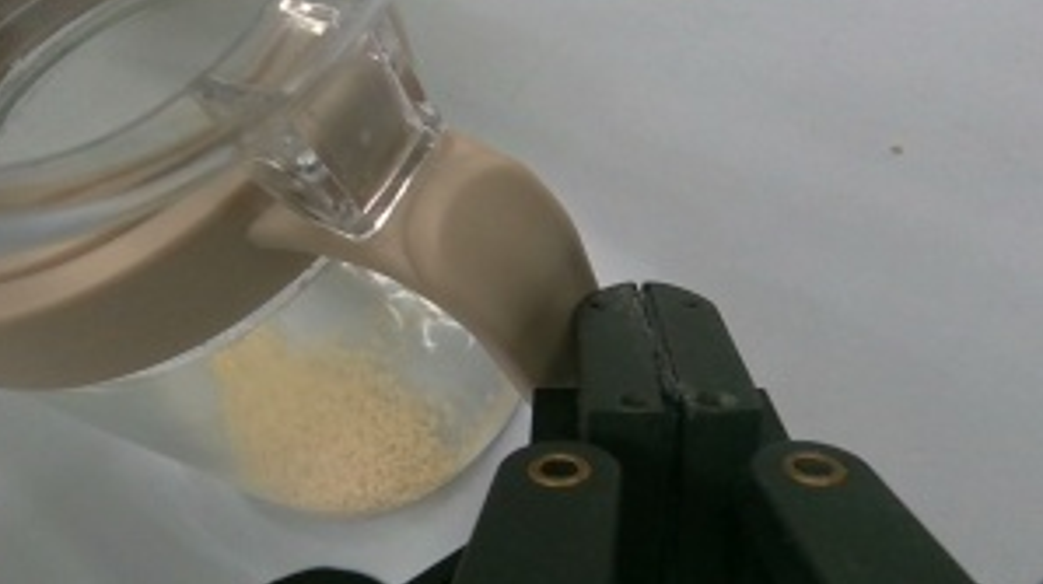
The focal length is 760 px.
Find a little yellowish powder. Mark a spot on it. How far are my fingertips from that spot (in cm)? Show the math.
Where the fingertips would meet: at (639, 369), depth ≈ 11.2 cm
Little yellowish powder: at (337, 431), depth ≈ 16.6 cm
Forward = object depth - fingertip depth = 16.6 - 11.2 = 5.4 cm
Right of the fingertips ≈ -6.1 cm
Down from the fingertips ≈ 1.8 cm
Straight-line distance = √(forward² + right² + down²) = √(5.4² + (-6.1)² + 1.8²) = 8.3 cm
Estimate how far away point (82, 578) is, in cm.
16.4
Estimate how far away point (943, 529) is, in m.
0.13
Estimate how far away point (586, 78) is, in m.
0.20
